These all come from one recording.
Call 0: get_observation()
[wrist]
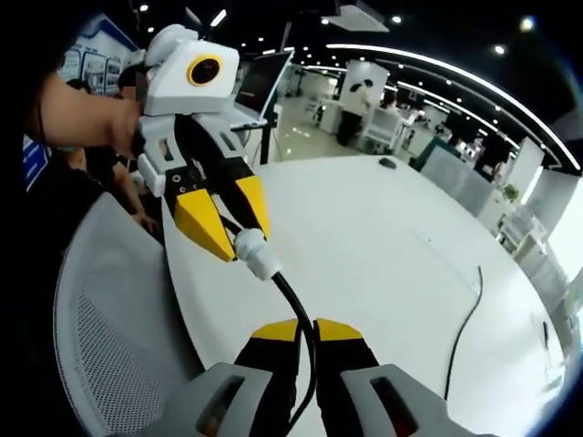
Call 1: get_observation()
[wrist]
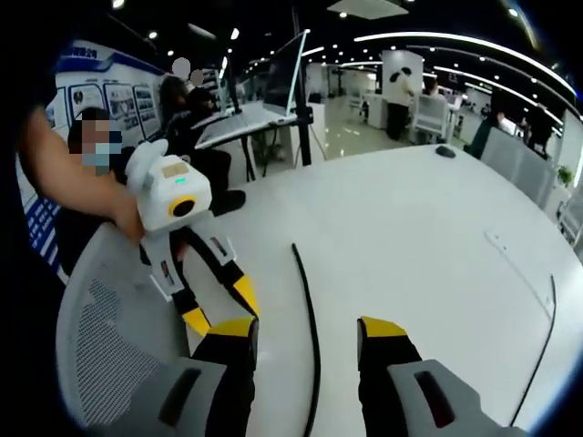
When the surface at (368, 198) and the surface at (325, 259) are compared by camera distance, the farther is the surface at (368, 198).
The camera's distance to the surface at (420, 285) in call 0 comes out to 351 millimetres.
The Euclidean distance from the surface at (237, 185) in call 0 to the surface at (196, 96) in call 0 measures 87 millimetres.
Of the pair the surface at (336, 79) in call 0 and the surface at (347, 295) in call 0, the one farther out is the surface at (336, 79) in call 0.
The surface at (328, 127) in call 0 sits 3682 millimetres from the camera.
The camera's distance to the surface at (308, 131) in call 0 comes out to 3689 millimetres.
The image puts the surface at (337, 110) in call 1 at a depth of 4249 millimetres.
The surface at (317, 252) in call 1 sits 304 millimetres from the camera.
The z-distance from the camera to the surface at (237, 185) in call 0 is 129 millimetres.
